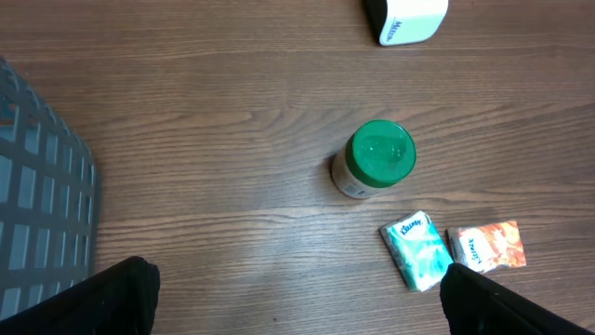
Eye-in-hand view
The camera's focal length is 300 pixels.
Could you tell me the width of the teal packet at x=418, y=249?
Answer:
about 5.6 cm
